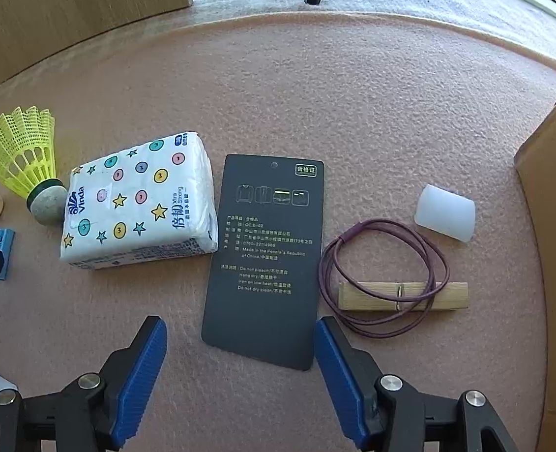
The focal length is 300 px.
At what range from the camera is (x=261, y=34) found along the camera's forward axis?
7.58 inches

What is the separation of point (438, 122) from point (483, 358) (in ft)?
0.428

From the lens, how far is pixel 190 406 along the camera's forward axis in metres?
0.113

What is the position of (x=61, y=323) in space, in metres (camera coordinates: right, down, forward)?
(-0.117, 0.053, 0.128)

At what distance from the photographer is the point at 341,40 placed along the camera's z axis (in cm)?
18.5

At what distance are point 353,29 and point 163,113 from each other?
0.500 ft

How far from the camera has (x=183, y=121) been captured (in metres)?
0.167

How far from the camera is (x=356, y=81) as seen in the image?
0.555 feet

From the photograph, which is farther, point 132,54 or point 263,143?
point 132,54

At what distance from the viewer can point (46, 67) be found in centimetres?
22.4

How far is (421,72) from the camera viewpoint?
0.171 m

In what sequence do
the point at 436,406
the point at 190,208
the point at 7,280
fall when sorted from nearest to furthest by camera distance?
the point at 436,406, the point at 190,208, the point at 7,280

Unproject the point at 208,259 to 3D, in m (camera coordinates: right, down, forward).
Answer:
(-0.032, 0.015, 0.136)

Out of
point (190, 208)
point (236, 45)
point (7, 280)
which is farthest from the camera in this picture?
point (236, 45)

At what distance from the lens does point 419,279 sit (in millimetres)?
127

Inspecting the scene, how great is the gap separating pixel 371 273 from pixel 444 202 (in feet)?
0.159

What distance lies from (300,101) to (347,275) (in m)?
0.103

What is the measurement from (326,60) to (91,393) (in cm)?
21.0

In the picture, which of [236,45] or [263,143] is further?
[236,45]

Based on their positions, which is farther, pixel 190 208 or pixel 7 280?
pixel 7 280

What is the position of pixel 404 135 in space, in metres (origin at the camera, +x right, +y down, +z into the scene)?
(0.071, -0.050, 0.154)

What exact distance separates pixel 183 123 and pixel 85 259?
0.096 metres

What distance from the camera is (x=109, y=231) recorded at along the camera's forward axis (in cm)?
11.5
